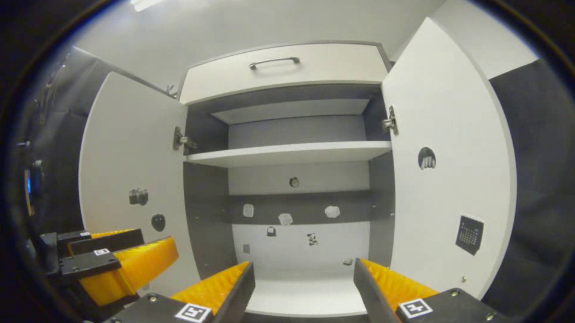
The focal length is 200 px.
Camera-wise, the back panel seen at column 300, row 240 or the bottom shelf seen at column 306, row 295, which is closer?
The bottom shelf.
I want the depth gap: how far behind the spot at pixel column 437, row 164 is the spot at pixel column 226, row 231?
14 inches.
How far is the spot at pixel column 372, row 214 from where the picture was taken?
21 inches.
The spot at pixel column 399, row 314 is how far from the camera?
2 inches.
Going by depth from the camera, is the spot at pixel column 441, row 154 the nearer one relative to the spot at pixel column 407, row 230? True or false?
True.
